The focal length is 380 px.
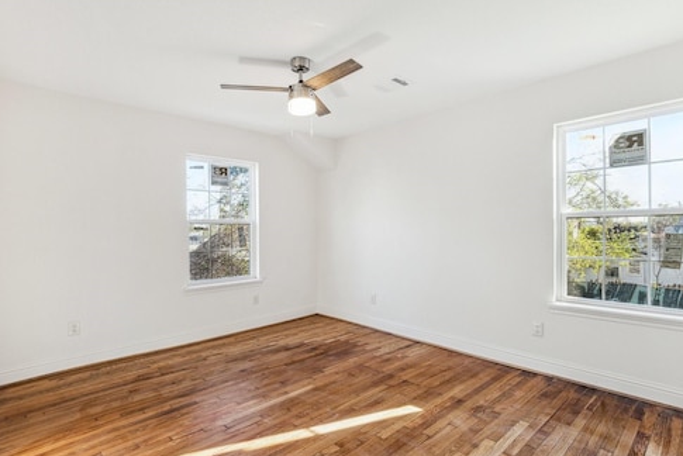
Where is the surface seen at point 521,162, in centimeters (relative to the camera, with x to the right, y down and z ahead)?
(165, -59, 350)

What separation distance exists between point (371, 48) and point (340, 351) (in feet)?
9.39

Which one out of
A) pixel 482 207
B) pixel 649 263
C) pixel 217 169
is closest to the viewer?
pixel 649 263

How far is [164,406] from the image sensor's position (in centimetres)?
272

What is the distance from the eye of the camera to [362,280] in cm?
500

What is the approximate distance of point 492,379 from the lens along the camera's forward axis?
10.5 feet

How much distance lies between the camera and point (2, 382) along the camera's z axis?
3.04 m

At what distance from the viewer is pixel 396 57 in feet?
9.32

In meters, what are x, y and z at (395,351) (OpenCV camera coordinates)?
(0.56, 1.30, 3.96)

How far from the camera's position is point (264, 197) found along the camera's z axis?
16.3 feet

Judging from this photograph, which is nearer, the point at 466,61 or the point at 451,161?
the point at 466,61

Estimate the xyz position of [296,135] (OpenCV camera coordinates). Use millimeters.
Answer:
(-586, -1189, 4947)

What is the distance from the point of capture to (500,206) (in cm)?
364

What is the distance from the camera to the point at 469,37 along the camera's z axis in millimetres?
2576

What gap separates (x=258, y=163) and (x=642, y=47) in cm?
390

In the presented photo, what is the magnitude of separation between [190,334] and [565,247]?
12.8 ft

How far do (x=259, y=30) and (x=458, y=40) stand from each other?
4.31 feet

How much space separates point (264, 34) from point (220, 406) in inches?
102

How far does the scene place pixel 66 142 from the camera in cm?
345

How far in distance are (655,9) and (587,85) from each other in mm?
850

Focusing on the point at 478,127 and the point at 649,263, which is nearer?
the point at 649,263

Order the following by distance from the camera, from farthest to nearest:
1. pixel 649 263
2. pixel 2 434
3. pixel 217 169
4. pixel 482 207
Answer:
pixel 217 169
pixel 482 207
pixel 649 263
pixel 2 434

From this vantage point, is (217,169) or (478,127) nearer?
(478,127)
